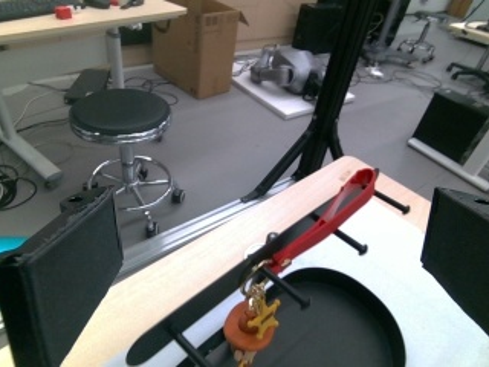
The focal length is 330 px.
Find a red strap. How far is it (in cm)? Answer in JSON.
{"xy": [361, 181], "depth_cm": 26.0}
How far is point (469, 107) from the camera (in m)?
1.765
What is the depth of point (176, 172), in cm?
155.6
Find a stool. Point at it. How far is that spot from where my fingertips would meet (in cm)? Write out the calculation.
Where the fingertips would meet: at (266, 205), depth ≈ 11.4 cm
Stool: at (119, 118), depth ≈ 100.5 cm
Ahead = object depth - fingertip depth = 100.5 - 11.4 = 89.1 cm
Right of the fingertips ≈ -37.0 cm
Down from the fingertips ≈ -20.5 cm
Total distance = √(ahead² + right² + down²) = √(89.1² + (-37.0)² + (-20.5)²) = 98.6 cm
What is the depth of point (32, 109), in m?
1.802
